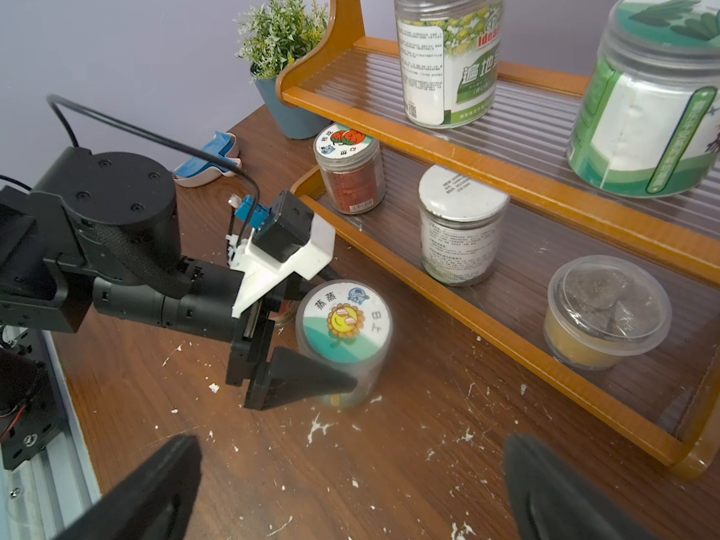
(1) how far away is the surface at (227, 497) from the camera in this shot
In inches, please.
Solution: 12
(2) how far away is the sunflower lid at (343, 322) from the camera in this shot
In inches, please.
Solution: 11
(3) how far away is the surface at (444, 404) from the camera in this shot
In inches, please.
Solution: 13
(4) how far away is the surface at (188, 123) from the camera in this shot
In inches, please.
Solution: 26
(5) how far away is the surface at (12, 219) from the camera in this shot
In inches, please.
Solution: 8
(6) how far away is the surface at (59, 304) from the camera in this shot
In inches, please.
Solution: 9
